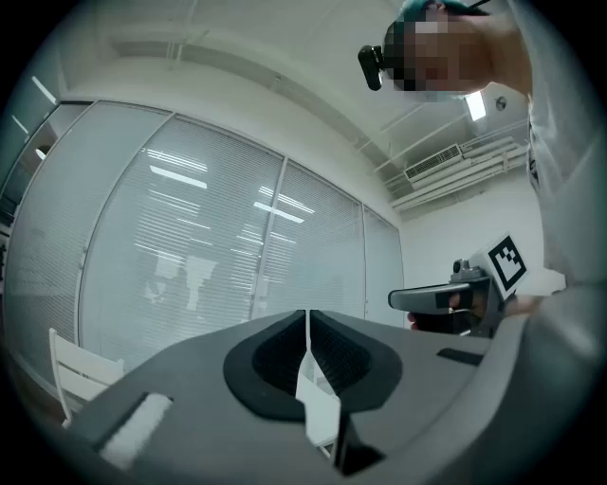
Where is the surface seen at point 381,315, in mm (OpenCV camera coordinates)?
(931, 894, 1491)

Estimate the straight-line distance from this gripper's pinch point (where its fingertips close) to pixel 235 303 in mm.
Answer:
857

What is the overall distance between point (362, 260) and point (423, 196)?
164.7cm

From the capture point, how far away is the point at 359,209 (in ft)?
5.622

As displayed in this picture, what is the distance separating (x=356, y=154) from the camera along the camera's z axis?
2075mm

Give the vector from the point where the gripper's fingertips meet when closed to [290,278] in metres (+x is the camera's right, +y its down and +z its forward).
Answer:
(-0.107, 0.215, 0.904)

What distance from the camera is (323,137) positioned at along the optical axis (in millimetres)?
1687

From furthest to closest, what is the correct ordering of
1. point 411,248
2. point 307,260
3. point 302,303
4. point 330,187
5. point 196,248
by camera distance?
point 411,248, point 330,187, point 307,260, point 302,303, point 196,248

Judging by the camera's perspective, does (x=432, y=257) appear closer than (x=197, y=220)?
No

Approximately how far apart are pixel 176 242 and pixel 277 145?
1.187 metres

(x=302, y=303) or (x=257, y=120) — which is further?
(x=257, y=120)

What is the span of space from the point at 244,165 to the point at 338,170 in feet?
3.762

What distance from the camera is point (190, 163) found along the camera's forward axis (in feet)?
2.492

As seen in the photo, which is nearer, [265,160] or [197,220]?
[197,220]

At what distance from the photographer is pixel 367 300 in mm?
1409

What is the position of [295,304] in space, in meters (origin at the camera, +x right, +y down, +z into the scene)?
(-0.065, 0.455, 0.987)

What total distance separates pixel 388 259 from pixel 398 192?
1575 mm

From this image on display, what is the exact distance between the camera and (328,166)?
1.568m

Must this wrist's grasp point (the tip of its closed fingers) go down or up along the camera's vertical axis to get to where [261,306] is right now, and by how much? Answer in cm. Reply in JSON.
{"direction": "down", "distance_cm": 36.4}

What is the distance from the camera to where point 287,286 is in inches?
38.93

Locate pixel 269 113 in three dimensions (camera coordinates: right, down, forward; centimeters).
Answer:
(-39.0, -145.7, 126.7)

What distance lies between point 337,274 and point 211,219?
1.085 metres

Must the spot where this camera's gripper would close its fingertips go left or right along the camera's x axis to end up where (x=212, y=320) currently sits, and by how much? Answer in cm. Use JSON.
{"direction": "left", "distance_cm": 53.7}

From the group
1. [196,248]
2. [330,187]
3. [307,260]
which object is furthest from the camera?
[330,187]

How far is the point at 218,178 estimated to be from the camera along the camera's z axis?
2.833 feet

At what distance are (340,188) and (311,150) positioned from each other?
55.6cm

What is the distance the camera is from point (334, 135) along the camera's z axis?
1.862 m
